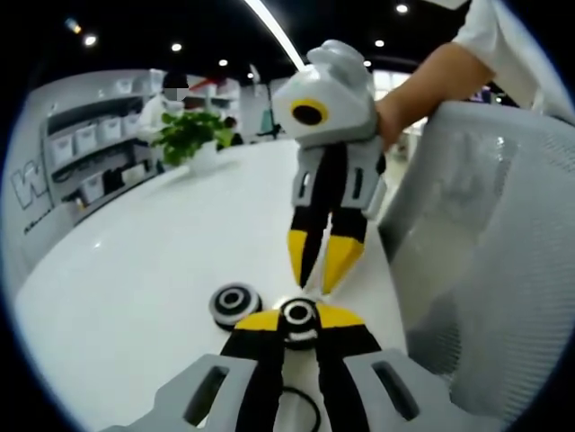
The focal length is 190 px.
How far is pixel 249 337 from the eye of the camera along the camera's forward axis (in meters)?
0.079

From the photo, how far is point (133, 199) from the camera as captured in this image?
58.3 centimetres

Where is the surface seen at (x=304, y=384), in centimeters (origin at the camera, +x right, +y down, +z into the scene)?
(0.6, 10.3, 8.8)

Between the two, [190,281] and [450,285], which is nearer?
[450,285]

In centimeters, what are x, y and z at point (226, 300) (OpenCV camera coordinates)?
(-5.3, 6.1, 13.4)

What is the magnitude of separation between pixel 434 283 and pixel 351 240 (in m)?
0.100

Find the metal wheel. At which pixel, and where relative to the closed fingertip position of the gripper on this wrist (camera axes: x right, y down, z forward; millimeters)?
(298, 316), offset (0, 6, 4)

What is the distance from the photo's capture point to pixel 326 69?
0.102 m

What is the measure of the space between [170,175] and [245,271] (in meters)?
1.027

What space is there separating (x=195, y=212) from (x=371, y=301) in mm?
344

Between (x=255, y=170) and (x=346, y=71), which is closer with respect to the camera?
(x=346, y=71)

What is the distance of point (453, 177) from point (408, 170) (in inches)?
2.80

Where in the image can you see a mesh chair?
(486,233)

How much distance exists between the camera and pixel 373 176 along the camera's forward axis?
0.426 feet

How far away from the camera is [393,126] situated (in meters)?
0.170

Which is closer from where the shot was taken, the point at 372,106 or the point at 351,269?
the point at 372,106

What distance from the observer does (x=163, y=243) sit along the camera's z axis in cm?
25.5

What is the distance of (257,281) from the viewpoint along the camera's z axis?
178 millimetres

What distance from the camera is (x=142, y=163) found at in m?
2.006
